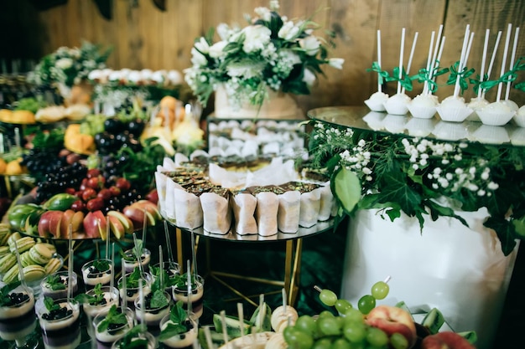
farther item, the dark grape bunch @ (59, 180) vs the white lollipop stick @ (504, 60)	the dark grape bunch
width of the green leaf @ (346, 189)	4.5 cm
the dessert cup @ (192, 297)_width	5.1 cm
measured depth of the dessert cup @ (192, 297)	82.3 cm
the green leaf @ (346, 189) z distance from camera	80.2 cm
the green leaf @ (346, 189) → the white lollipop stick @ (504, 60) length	35.9 cm
